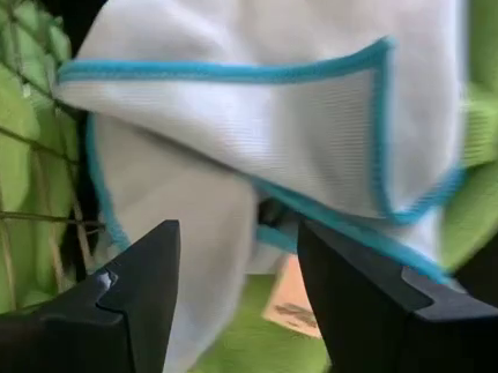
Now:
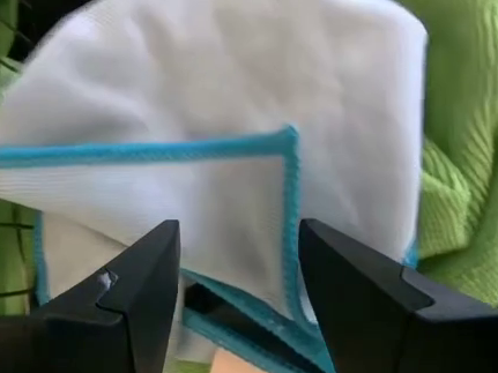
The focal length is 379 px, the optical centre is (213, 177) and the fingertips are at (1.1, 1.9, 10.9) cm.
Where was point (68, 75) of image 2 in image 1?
out of view
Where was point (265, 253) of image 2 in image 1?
[342, 169]
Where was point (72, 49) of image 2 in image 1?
out of view
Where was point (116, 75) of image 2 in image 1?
[204, 3]
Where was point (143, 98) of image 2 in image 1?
[226, 26]
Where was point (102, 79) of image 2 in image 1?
[191, 4]
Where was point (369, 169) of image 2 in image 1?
[423, 94]
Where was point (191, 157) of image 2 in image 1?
[280, 79]
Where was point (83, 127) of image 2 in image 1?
[172, 46]
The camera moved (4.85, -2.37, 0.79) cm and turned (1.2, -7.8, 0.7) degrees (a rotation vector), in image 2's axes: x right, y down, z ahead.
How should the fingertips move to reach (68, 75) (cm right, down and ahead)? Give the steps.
Match in image 1: out of view, so can't triangulate
Depth ≈ 12.4 cm
Right of the camera = (x - centre x) · depth / focal length = (68 - 213) · 12.4 / 379 = -4.7 cm
Down from the camera = (y - centre y) · depth / focal length = (75 - 177) · 12.4 / 379 = -3.3 cm
From the fingertips = (right, down, depth) - fingertips = (-4.7, -3.3, 12.4) - (1.1, 1.9, 10.9) = (-5.8, -5.2, 1.5) cm
Between the fingers? no
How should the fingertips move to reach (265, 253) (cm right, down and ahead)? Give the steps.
Match in image 1: (342, 169)
Lens distortion: small
Without the rotation = (342, 169) rotated by (-1.2, 7.8, -0.7) degrees = (403, 175)
Parallax in x = 403 - 265 = 138 px
Pixels from centre = 403 - 213 = 190 px
Depth = (focal length · move right - pixels from centre · move ahead) / parallax = (379 · 4.85 - 190 · 0.79) / 138 = (1838.15 - 150.1) / 138 = 1688.05 / 138 = 12.2 cm
Right of the camera = (x - centre x) · depth / focal length = (265 - 213) · 12.2 / 379 = 1.7 cm
Down from the camera = (y - centre y) · depth / focal length = (253 - 177) · 12.2 / 379 = 2.4 cm
From the fingertips = (right, down, depth) - fingertips = (1.7, 2.4, 12.2) - (1.1, 1.9, 10.9) = (0.6, 0.5, 1.3) cm
Between the fingers? maybe
